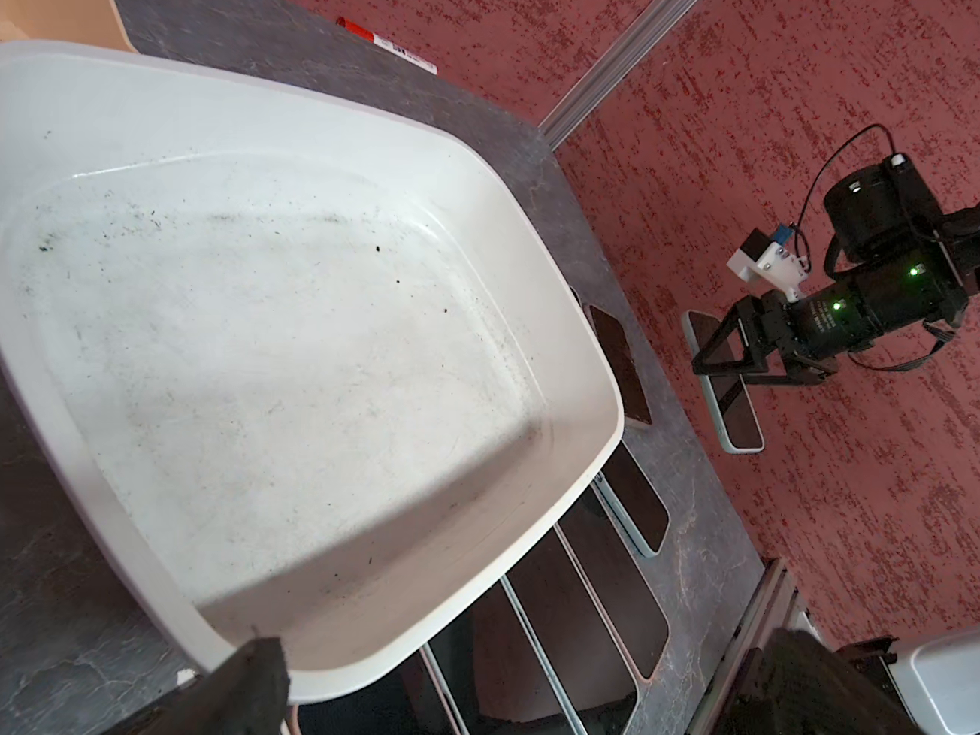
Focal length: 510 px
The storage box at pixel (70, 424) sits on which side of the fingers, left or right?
left
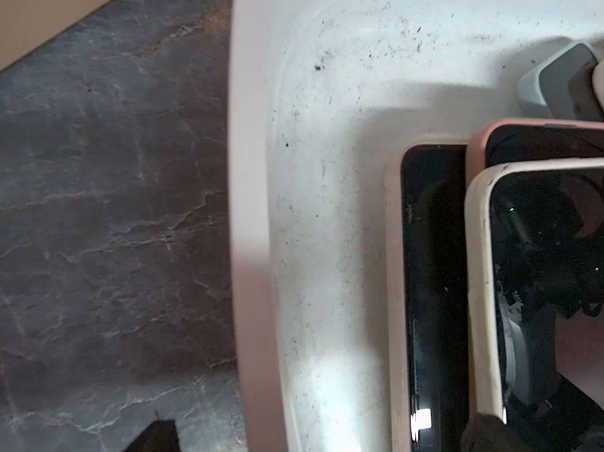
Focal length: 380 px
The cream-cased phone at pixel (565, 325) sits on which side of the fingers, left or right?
right
